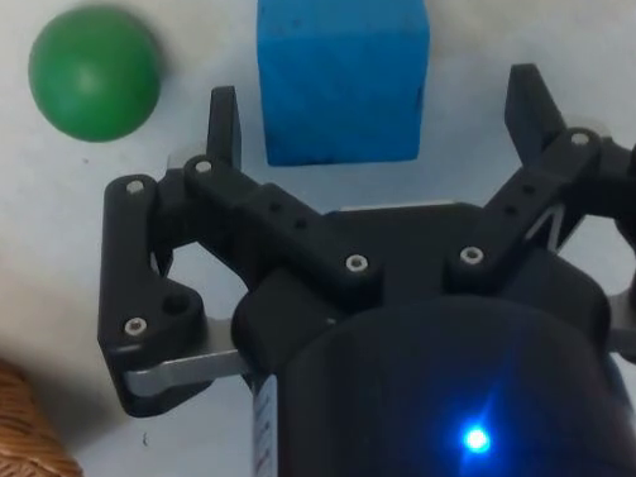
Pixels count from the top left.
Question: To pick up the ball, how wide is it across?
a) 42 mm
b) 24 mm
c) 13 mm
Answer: a

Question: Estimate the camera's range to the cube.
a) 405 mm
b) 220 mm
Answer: b

